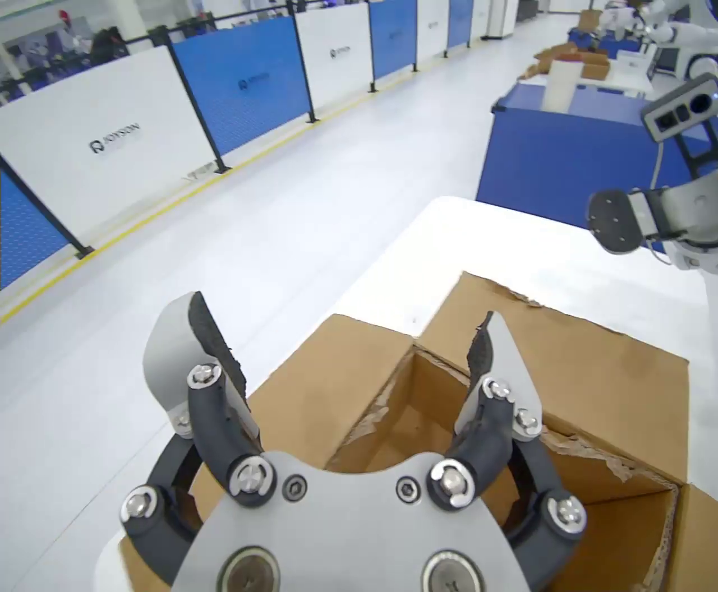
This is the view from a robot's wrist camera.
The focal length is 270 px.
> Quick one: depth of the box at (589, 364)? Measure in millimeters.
246 millimetres
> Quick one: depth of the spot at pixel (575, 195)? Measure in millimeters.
776 millimetres
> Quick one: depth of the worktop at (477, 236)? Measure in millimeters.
622 millimetres
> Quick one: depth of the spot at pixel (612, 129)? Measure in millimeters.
634 millimetres
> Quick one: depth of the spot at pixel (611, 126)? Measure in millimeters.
633 millimetres
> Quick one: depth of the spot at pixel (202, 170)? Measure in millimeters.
2562 millimetres
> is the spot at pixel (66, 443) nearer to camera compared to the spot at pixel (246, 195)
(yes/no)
yes
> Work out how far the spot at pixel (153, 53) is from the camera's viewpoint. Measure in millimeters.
1854 millimetres
